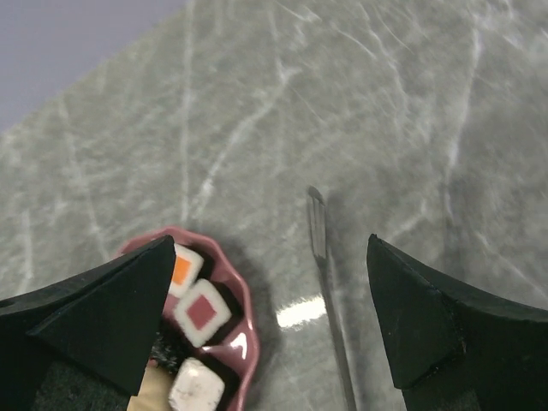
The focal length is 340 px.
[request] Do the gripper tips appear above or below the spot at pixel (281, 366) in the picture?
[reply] above
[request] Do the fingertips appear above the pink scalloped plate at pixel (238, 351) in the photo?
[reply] yes
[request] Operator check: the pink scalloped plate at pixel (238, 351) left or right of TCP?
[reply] left
